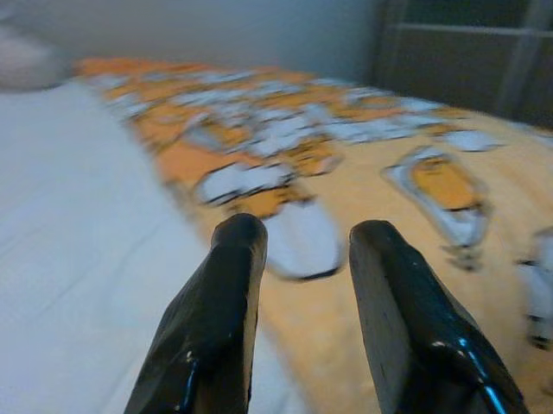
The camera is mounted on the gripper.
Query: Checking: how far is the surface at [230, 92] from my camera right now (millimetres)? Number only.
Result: 1010
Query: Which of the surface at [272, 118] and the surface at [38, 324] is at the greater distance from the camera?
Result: surface at [272, 118]
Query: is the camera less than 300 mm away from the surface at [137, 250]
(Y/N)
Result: N
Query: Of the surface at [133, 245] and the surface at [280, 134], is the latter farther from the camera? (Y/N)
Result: Y
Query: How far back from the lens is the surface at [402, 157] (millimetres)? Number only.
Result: 599
